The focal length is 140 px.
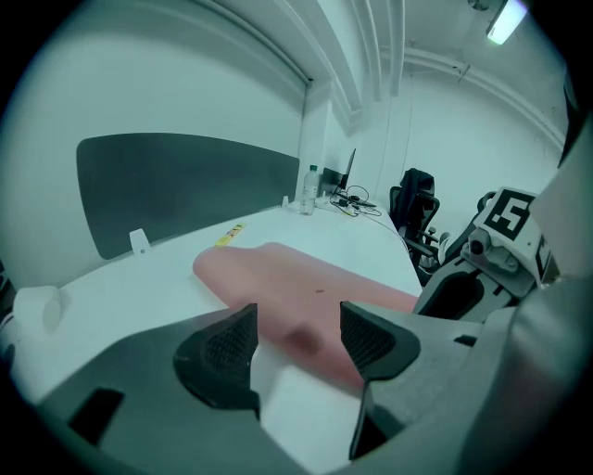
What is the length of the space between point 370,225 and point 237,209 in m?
0.597

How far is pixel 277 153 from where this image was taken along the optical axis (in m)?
0.532

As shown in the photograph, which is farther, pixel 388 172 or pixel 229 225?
pixel 388 172

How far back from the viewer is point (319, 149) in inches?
41.29

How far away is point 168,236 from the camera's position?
0.896 feet

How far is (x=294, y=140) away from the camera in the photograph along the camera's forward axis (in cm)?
101.2

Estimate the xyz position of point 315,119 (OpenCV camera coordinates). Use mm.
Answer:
(147, -983, 966)

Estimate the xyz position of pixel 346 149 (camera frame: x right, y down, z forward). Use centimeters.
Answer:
(71.0, -125.3, 177.7)

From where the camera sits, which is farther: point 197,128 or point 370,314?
point 197,128

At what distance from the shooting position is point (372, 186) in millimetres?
1814

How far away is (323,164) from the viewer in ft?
3.635

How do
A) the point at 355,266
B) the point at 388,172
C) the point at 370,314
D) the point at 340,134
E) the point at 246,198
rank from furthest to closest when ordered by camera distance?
the point at 388,172, the point at 340,134, the point at 246,198, the point at 355,266, the point at 370,314

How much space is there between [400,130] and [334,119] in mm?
1141

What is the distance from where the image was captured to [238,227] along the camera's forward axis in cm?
40.8

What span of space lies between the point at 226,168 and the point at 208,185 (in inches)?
2.94

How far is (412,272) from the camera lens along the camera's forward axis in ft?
1.039

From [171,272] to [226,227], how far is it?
217 millimetres
